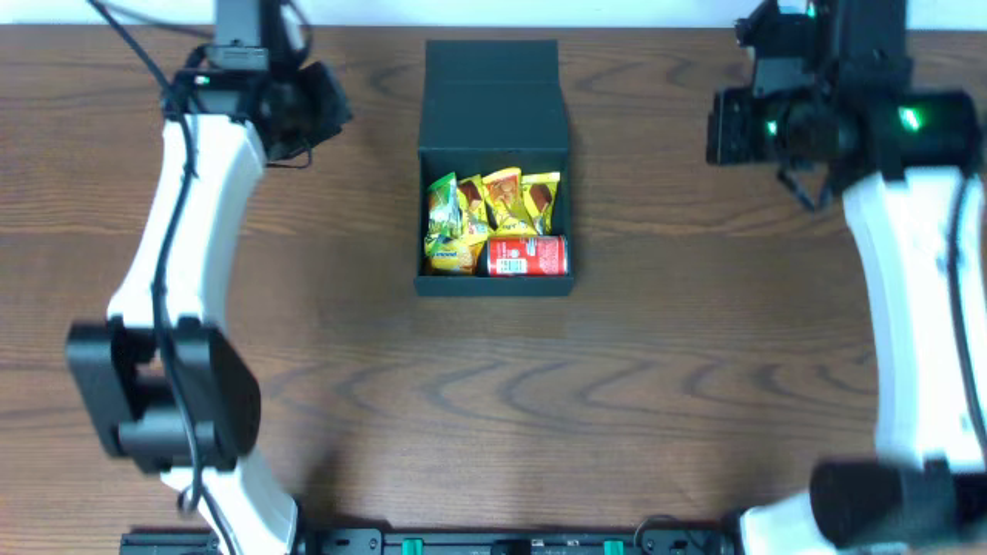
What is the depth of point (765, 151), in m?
0.594
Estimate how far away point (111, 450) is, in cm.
48.1
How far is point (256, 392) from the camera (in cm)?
52.8
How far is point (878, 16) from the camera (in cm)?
47.8
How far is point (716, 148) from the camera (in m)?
0.608
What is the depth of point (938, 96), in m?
0.439
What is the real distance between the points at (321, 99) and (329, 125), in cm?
2.7
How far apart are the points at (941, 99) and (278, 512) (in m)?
0.621
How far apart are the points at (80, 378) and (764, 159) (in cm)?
55.4
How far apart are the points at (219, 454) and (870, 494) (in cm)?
42.1
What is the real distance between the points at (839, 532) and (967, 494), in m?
0.082
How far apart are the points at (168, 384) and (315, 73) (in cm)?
36.9
